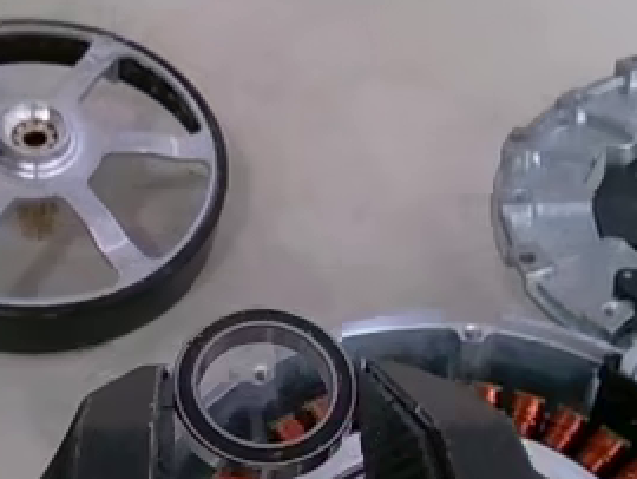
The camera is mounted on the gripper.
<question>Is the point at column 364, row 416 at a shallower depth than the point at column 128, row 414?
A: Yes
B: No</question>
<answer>B</answer>
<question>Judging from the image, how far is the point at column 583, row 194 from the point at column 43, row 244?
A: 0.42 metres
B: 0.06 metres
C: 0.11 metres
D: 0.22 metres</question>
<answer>C</answer>
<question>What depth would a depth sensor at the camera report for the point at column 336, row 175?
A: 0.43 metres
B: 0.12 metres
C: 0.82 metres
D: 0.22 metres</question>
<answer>D</answer>
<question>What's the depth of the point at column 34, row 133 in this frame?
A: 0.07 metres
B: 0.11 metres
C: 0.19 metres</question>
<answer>C</answer>
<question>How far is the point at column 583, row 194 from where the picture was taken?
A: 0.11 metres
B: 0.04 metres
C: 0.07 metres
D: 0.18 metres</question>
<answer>D</answer>
